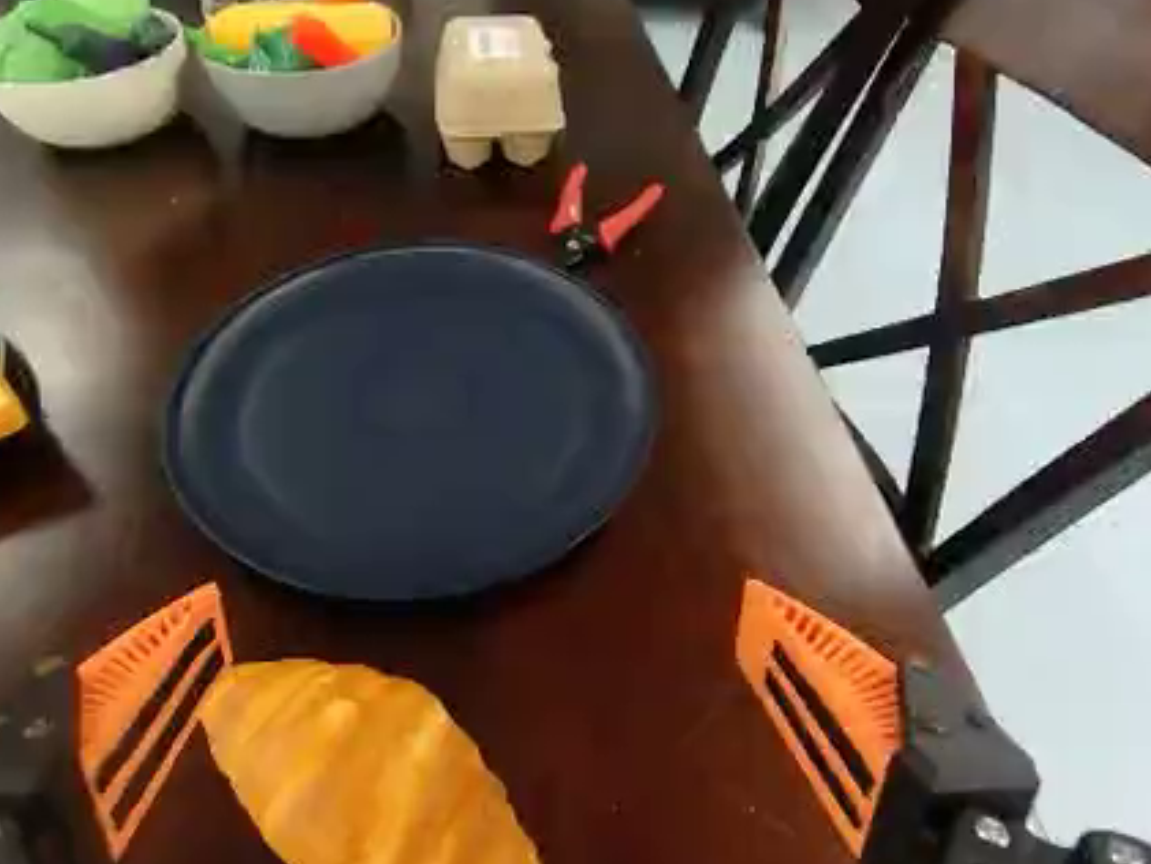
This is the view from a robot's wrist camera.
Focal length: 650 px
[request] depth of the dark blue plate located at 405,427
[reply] About 35.6 centimeters.
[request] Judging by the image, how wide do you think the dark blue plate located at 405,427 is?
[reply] 25.6 centimeters, roughly.
